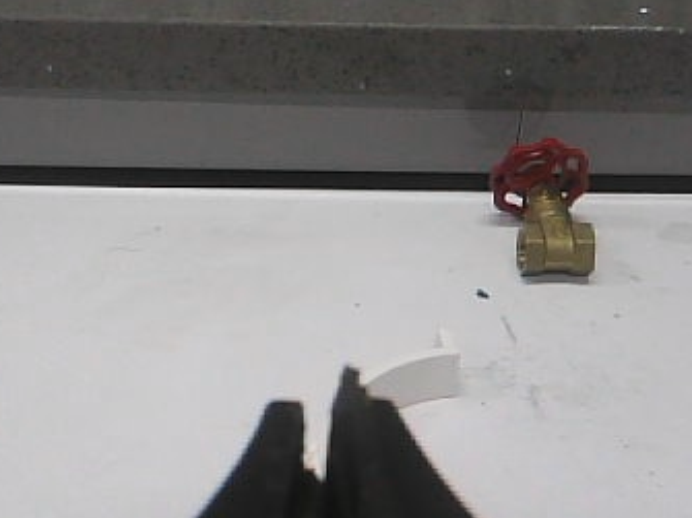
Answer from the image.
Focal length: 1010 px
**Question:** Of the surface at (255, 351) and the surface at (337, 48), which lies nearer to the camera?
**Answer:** surface at (255, 351)

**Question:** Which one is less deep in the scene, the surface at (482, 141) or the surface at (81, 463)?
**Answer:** surface at (81, 463)

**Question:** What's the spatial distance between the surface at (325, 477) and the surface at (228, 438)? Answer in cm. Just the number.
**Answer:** 26.5

